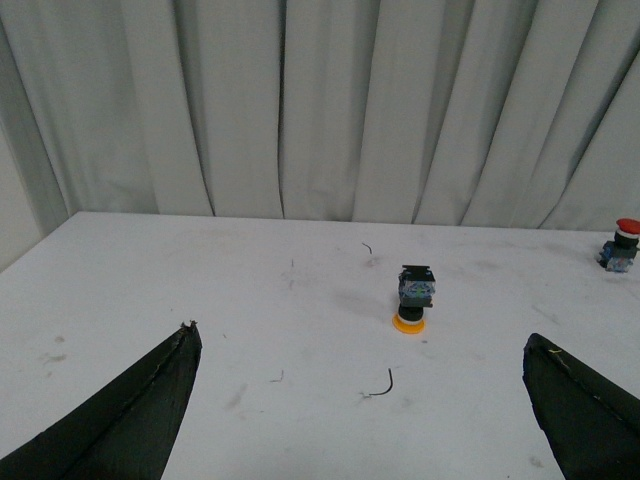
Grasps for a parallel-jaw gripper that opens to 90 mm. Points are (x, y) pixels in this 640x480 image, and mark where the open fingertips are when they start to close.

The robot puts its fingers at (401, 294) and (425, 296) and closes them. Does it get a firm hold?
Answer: No

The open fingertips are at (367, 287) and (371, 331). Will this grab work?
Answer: No

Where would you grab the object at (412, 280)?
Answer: [[382, 292], [445, 297]]

